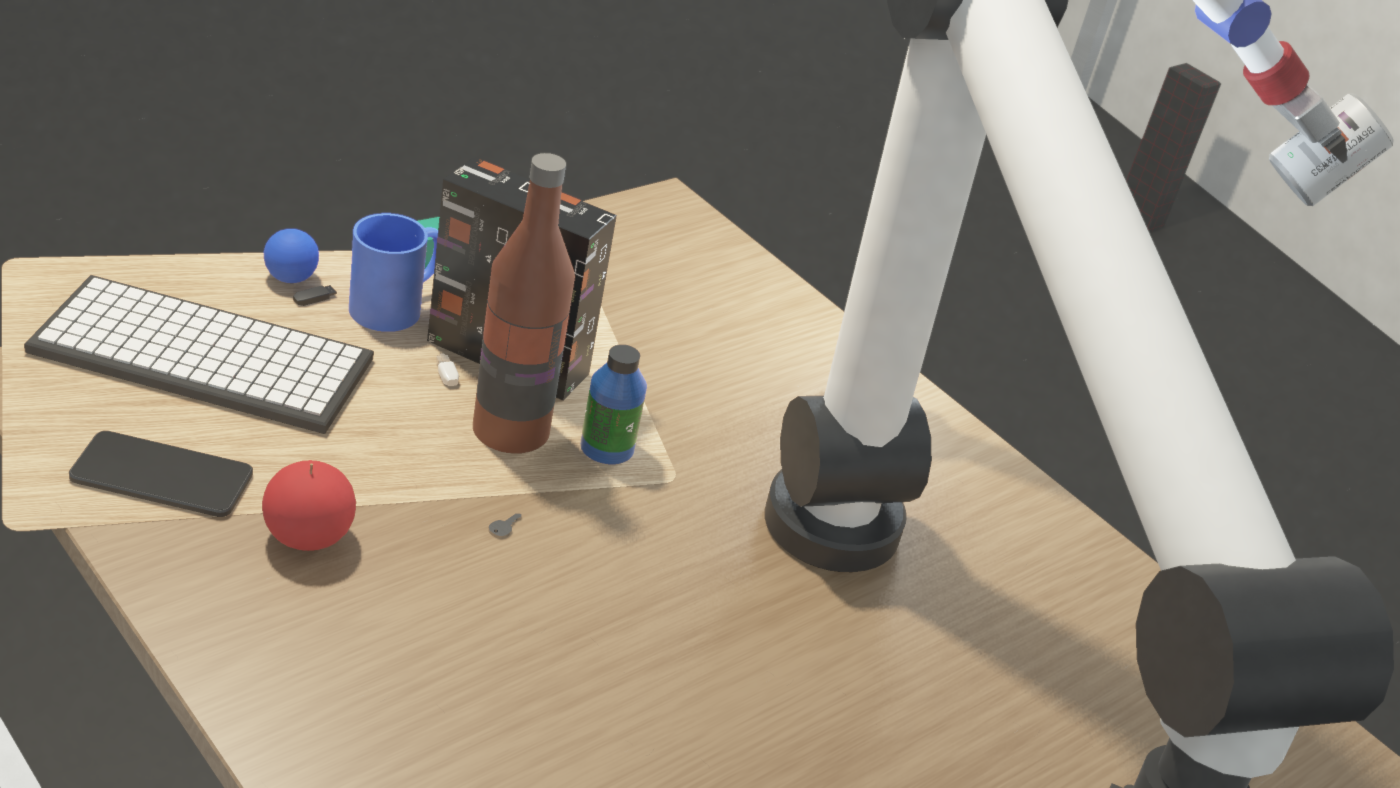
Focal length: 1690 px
**Question:** Less than 10 feet from the camera: is that where the plug at x=314, y=295 is?
**Answer:** yes

**Question:** camera to the can at x=1320, y=164 longer than camera to pixel x=1376, y=427?
**Answer:** no

**Question:** Quick check: how far is pixel x=1141, y=468 from the mug at x=389, y=271? Answer in a sentence.
**Answer:** My estimate is 2.9 feet.

**Question:** Please tell me the depth of the bottle at x=526, y=322 as seen from the camera. Answer in a sentence.
**Answer:** The depth is 5.0 feet.

**Question:** does pixel x=1141, y=468 sit closer to the lens than the mug at x=389, y=271 does
**Answer:** yes

**Question:** What's the depth of pixel x=134, y=369 in this frame? Answer in a sentence.
**Answer:** I'd estimate 5.3 feet.

**Question:** Check whether pixel x=502, y=442 lies at a greater depth than pixel x=734, y=189.
**Answer:** no

